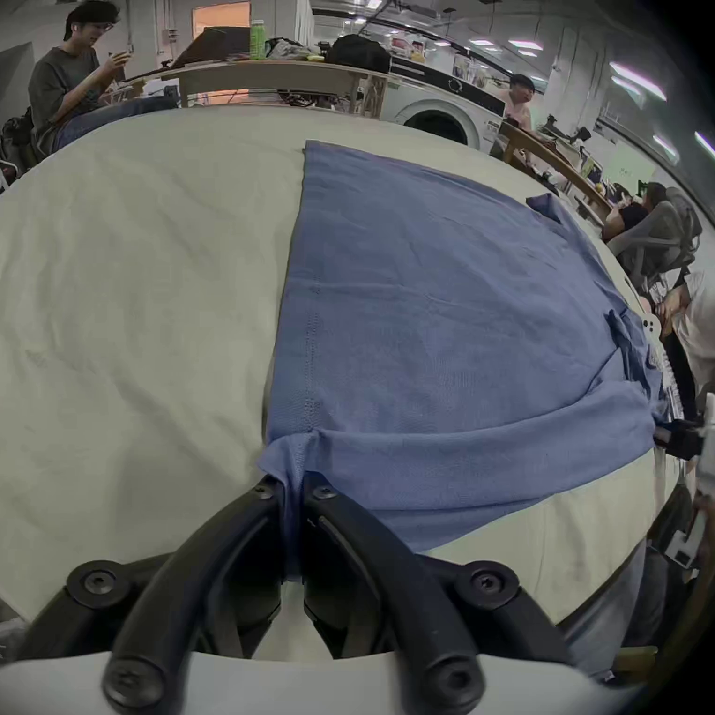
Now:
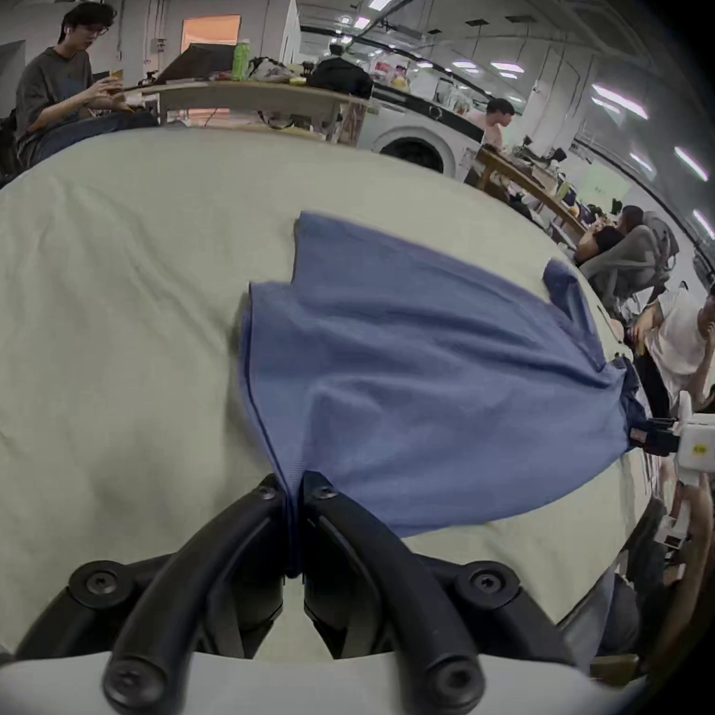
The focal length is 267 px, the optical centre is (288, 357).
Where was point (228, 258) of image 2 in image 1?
[262, 195]
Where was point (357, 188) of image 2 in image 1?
[382, 148]
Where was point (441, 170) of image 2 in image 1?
[465, 142]
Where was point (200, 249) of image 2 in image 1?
[235, 189]
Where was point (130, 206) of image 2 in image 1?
[162, 163]
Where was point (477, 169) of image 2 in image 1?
[501, 143]
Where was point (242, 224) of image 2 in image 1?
[273, 171]
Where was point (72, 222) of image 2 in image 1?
[105, 180]
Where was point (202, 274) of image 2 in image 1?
[238, 206]
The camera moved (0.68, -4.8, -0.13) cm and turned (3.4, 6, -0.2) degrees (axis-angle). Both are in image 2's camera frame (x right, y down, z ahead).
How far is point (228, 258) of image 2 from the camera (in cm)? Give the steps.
Match in image 1: (262, 195)
Lens distortion: too large to triangulate
Estimated depth ~ 21.9 cm
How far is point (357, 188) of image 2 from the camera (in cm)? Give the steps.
Match in image 1: (382, 148)
Lens distortion: too large to triangulate
Estimated depth ~ 37.9 cm
